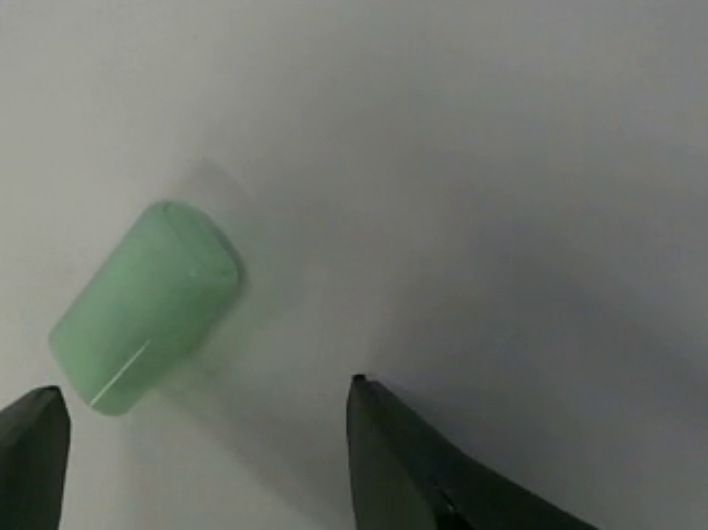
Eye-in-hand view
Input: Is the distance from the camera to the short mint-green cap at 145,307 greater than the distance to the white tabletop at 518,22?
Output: yes
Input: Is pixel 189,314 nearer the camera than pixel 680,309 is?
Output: no
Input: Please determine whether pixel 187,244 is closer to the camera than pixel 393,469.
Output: no
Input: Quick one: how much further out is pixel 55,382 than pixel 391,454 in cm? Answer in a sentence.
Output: The difference in camera distance, pixel 55,382 minus pixel 391,454, is 7.4 centimetres.
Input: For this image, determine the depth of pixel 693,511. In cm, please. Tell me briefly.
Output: Pixel 693,511 appears at a camera distance of 12.7 centimetres.
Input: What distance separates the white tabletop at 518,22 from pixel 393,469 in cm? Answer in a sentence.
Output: The 3D distance between the white tabletop at 518,22 and pixel 393,469 comes to 7.3 centimetres.
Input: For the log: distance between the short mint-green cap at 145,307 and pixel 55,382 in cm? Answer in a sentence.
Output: A straight line from the short mint-green cap at 145,307 to pixel 55,382 would be 4.0 centimetres long.
